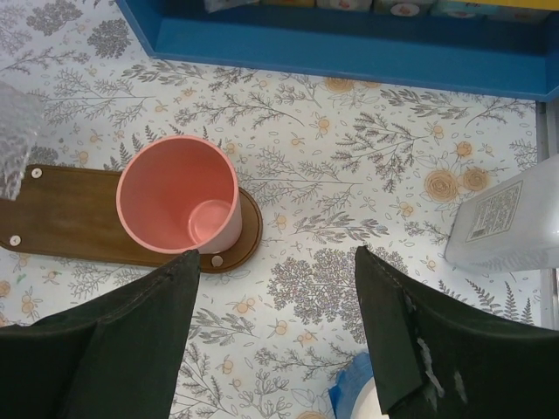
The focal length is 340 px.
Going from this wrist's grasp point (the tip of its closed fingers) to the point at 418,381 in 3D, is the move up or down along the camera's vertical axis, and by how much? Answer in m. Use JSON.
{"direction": "down", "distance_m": 0.021}

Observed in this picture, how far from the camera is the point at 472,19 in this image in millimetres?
436

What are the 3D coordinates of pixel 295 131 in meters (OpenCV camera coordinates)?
(0.019, -0.100, 0.419)

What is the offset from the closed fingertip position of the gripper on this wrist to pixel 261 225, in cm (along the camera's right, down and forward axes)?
(-1.8, -0.6, 21.9)

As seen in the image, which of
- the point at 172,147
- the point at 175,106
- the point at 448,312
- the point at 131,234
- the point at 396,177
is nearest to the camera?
the point at 448,312

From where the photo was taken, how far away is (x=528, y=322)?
0.363 m

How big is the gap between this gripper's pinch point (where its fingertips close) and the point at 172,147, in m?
0.156

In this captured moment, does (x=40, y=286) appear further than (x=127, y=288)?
Yes

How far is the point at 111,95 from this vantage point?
0.436m

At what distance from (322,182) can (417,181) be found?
0.366 feet

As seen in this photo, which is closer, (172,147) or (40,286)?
(172,147)

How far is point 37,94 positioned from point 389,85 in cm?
45.2

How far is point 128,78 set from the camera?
441mm

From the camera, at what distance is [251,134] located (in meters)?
0.419

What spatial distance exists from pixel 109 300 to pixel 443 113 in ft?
1.434

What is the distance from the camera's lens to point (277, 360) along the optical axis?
36.1 cm

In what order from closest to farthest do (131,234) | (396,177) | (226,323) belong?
(131,234) → (226,323) → (396,177)

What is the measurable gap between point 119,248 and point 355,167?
28.0 centimetres

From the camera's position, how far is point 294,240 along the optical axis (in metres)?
0.389

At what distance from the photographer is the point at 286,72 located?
0.437 meters

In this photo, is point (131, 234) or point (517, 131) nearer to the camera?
point (131, 234)

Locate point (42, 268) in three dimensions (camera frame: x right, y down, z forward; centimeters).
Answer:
(-27.2, 6.3, 38.8)

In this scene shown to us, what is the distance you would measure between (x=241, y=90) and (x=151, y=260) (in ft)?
0.770

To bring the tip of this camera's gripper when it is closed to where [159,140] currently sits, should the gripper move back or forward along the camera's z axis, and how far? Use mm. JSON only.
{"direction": "forward", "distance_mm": 104}

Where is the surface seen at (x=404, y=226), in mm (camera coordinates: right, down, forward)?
(142, 15, 389)

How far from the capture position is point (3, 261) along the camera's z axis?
391mm
